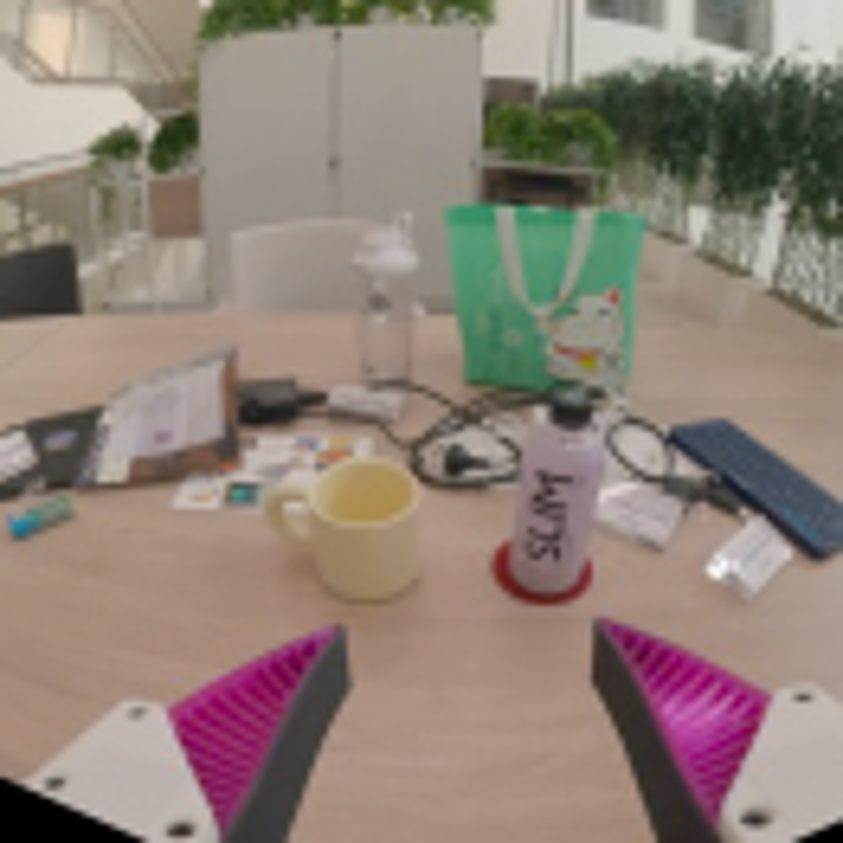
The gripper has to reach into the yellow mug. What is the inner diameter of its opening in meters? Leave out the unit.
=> 0.086
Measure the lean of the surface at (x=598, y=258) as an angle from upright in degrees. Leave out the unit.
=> 3
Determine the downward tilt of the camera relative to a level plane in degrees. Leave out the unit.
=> 29
